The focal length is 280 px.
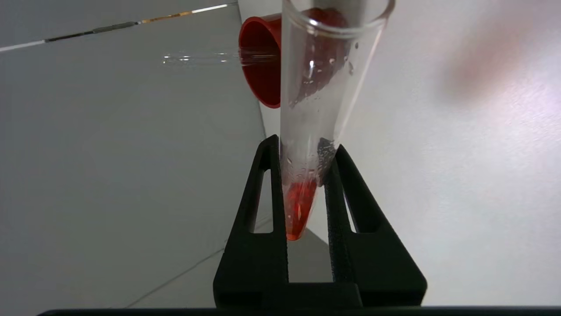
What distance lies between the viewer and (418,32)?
0.221 m

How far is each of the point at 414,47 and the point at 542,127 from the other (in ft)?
0.338

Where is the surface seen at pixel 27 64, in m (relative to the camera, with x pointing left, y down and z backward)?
(0.282, -0.103, -0.317)

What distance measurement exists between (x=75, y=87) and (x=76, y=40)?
2.21 inches

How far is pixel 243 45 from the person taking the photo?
0.278 metres

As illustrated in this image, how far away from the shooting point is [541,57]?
16.7 cm

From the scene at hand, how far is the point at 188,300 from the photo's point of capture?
56.4 centimetres

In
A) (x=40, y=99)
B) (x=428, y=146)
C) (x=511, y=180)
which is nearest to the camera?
(x=511, y=180)

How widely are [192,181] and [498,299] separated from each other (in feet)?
1.397

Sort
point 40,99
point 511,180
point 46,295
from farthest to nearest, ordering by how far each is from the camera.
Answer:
point 46,295 → point 40,99 → point 511,180

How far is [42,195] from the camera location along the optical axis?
36.5cm

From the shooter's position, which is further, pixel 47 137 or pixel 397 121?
pixel 47 137

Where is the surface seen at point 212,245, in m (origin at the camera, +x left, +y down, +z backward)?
(0.128, 0.175, -0.554)

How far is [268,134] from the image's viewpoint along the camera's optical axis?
529mm

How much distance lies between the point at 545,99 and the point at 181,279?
572 mm

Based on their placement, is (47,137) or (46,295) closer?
(47,137)

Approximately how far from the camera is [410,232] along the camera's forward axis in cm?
31.7

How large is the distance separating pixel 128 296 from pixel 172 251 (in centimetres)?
9.9

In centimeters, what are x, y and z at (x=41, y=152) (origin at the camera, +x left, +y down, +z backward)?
(29.5, -0.4, -35.0)

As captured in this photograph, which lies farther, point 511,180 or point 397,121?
point 397,121

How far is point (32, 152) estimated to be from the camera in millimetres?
345

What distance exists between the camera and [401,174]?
0.966 ft

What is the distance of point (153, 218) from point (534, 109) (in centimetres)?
48.5
